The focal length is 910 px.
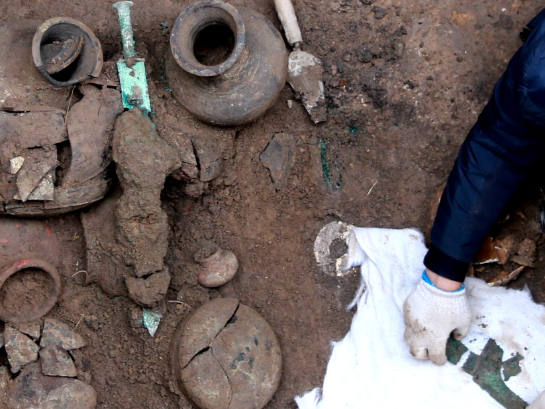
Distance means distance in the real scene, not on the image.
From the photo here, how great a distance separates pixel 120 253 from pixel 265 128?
669 millimetres

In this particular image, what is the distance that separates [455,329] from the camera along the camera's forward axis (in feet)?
10.1

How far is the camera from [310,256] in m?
3.21

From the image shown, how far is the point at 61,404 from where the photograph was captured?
9.92 feet

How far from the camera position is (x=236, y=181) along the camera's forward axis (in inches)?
127

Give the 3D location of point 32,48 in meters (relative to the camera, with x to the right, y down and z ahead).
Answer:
(-0.73, -0.48, 2.94)

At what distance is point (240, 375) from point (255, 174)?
2.29 ft

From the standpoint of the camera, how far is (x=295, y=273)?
10.5 feet

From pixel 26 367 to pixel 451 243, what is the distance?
1.42 metres

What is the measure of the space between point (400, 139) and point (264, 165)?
1.62 ft

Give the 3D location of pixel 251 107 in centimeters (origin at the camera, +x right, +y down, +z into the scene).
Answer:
(-7, -32, 304)

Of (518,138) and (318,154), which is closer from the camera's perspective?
(518,138)

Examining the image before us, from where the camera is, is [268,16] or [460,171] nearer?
[460,171]

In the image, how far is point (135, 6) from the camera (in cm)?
330

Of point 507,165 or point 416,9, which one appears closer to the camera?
point 507,165

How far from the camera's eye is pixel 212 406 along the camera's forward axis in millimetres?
3015

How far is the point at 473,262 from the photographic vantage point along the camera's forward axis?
10.1 feet

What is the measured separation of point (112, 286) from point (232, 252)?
0.41m

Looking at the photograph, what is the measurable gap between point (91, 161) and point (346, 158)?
0.87 m

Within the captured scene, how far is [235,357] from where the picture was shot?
3009mm

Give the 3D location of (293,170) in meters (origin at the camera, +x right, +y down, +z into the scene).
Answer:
(0.08, -0.12, 3.24)
